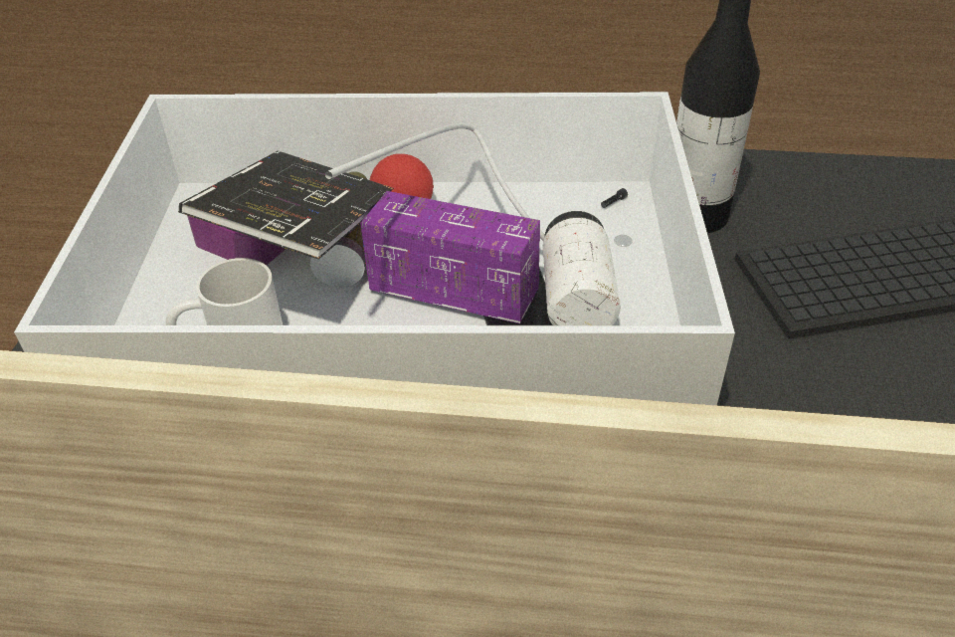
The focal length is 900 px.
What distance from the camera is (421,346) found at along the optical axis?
2.484 feet

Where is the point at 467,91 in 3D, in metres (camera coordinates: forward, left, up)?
(2.882, 0.033, 0.728)

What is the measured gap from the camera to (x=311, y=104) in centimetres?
104.2

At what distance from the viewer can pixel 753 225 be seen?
104.4 centimetres

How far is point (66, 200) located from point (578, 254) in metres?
2.035

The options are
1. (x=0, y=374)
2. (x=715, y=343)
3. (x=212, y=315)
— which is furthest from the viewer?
(x=212, y=315)

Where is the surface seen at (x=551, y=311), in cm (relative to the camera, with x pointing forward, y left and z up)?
(85.2, -7.0, 0.7)

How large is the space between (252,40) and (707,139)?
101.32 inches

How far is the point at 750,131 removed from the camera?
2.676 metres

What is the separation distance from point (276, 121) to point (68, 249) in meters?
0.313

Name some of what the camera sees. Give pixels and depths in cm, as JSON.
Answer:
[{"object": "book", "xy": [287, 203], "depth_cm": 87.5}]

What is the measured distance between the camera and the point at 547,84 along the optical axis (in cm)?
290.8

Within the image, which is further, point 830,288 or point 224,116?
point 224,116

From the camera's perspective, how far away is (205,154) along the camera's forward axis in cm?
109.1

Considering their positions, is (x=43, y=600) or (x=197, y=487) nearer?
(x=197, y=487)

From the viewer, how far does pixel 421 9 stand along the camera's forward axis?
3336 mm

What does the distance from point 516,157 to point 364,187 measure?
0.709 ft

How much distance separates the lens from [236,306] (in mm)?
815
